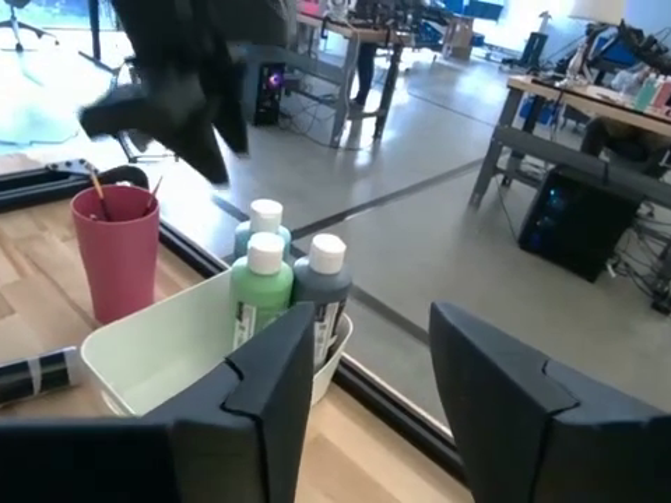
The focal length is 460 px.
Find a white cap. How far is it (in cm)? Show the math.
Location: (327, 246)
Opposite edges: (323, 272), (330, 235)
Apparent size = √((330 − 323)² + (272 − 235)²) = 38 px
Actual size ≈ 3.1 cm
Distance = focal length × actual size ÷ apparent size = 460 × 3.1 ÷ 38 = 37.5 cm
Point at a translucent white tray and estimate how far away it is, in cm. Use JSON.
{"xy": [150, 354], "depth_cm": 40.2}
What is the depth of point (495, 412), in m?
0.076
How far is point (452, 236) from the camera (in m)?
2.605
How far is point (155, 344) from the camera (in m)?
0.403
